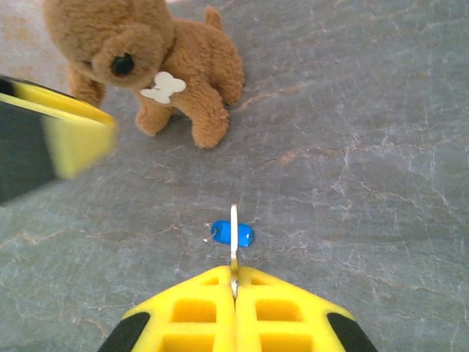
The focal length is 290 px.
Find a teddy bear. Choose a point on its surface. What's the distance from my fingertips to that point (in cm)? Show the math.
Where the fingertips would meet: pixel (238, 281), depth: about 9.3 cm
Teddy bear: pixel (158, 58), depth: about 27.9 cm
Forward = object depth - fingertip depth = 27.9 - 9.3 = 18.6 cm
Right of the fingertips: about -7.8 cm
Down from the fingertips: about -14.8 cm
Straight-line distance = sqrt(forward^2 + right^2 + down^2) = sqrt(18.6^2 + (-7.8)^2 + (-14.8)^2) = 25.0 cm
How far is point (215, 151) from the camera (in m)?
0.361
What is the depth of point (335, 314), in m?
0.064
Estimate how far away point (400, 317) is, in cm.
19.6
